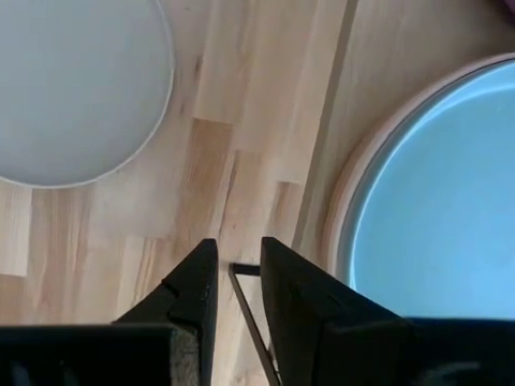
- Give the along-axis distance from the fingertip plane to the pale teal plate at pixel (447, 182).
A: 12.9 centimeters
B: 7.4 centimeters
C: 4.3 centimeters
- B
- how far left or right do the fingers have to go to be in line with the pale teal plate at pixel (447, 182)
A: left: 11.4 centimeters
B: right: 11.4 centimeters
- B
